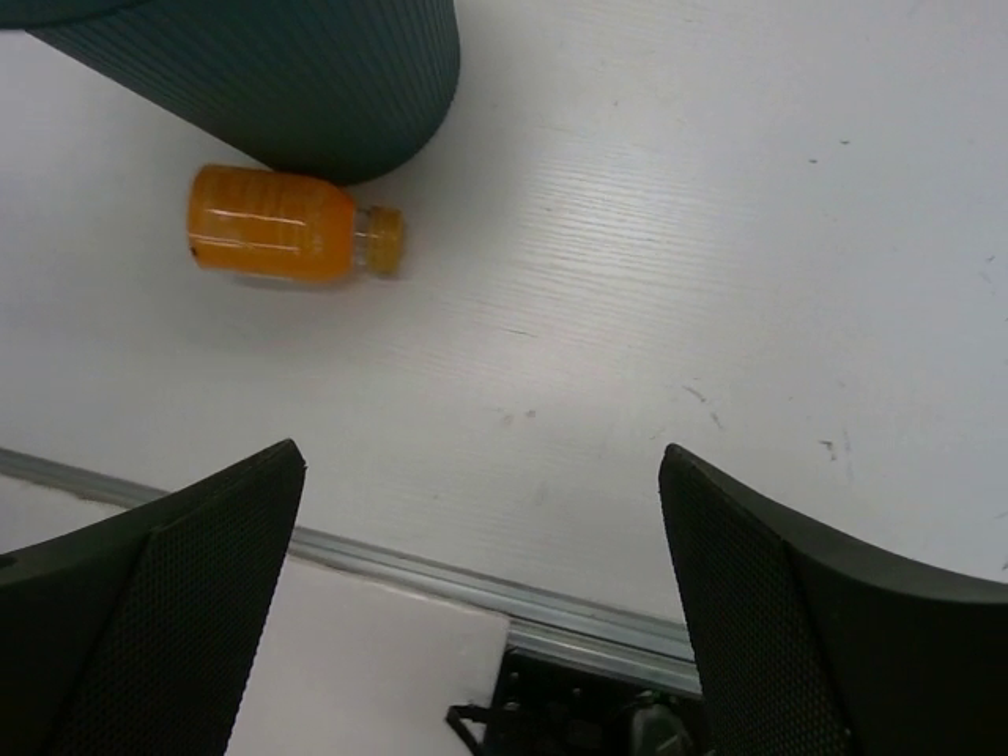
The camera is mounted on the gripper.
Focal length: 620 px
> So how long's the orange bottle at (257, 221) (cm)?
Around 11.7 centimetres, longest side.
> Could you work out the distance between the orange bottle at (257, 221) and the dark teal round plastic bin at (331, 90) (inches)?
The distance is about 4.0 inches.
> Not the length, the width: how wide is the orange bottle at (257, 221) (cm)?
Maybe 5.7 centimetres.
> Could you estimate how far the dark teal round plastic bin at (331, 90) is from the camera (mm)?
Approximately 270 millimetres.
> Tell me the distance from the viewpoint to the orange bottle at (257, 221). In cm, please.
It's about 34.0 centimetres away.
